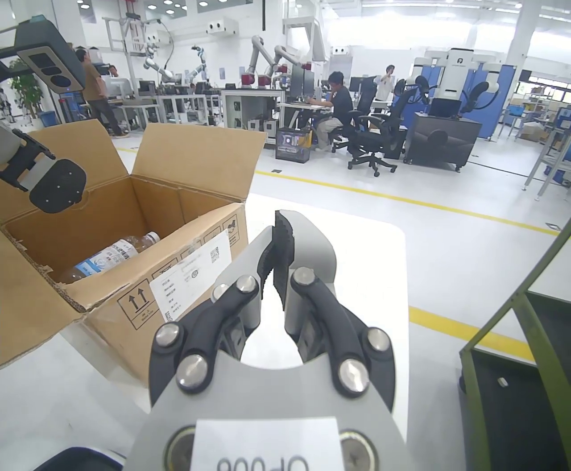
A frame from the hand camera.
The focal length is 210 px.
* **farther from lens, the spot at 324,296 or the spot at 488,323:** The spot at 488,323.
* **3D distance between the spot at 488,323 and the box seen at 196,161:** 0.99 m.
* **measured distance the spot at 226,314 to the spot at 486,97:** 4.18 m.
